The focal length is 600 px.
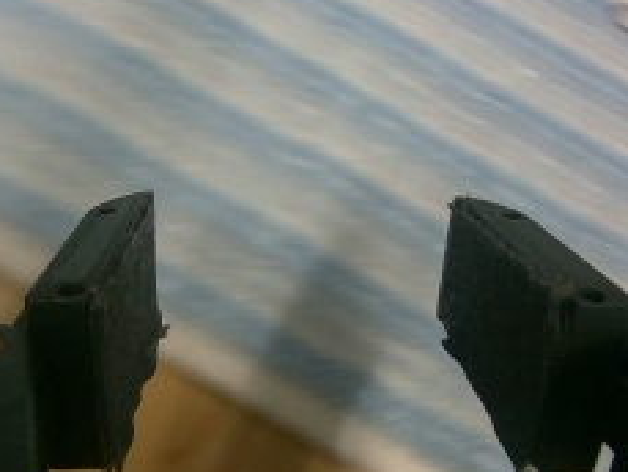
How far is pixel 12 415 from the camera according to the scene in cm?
5.8

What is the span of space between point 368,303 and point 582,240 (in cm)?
6.6

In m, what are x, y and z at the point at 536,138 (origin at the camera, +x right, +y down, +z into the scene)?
(0.063, -0.028, 0.178)

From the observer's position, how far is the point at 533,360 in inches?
3.28

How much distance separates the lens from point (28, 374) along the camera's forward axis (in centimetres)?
6.4

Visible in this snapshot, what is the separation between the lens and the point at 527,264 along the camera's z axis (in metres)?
0.086

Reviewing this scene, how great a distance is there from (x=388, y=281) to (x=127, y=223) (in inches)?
3.44

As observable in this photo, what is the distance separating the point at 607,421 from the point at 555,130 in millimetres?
118

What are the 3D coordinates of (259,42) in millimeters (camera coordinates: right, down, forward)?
(-16, -54, 164)

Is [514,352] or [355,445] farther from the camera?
[355,445]

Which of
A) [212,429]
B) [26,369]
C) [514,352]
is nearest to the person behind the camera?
[26,369]

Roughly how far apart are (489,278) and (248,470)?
0.086m

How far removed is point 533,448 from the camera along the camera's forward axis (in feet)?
0.274

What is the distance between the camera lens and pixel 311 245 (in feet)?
0.523

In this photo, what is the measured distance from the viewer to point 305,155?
16.2 centimetres

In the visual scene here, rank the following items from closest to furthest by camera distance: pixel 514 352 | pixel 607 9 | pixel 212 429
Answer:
pixel 514 352 → pixel 212 429 → pixel 607 9

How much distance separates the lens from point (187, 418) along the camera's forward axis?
0.146m

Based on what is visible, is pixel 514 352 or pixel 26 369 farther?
pixel 514 352

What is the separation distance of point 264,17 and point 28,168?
7.6cm

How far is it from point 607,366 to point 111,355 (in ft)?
0.208

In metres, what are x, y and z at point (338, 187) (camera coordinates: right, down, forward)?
(0.006, -0.013, 0.163)

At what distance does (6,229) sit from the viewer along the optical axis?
141mm

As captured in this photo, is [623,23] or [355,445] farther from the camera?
[623,23]
